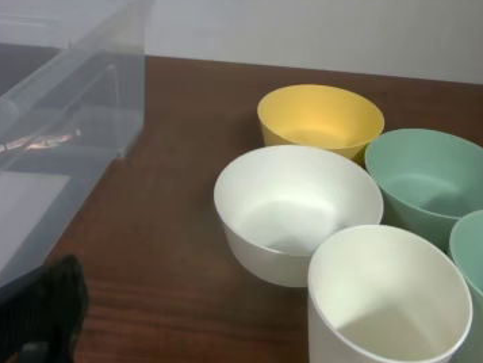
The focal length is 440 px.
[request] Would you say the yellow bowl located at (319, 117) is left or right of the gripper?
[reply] right
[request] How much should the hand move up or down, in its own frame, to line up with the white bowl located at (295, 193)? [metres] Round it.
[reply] down by 0.14 m
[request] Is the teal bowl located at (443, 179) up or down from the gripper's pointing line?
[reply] down
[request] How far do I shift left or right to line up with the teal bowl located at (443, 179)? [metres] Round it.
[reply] right by 0.13 m
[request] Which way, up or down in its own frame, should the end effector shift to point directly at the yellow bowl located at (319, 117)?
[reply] down
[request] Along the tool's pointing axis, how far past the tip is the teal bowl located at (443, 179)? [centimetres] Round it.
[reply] approximately 27 cm
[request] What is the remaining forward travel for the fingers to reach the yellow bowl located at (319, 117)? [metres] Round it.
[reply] approximately 0.36 m
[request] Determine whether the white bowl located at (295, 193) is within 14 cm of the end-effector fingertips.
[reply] no
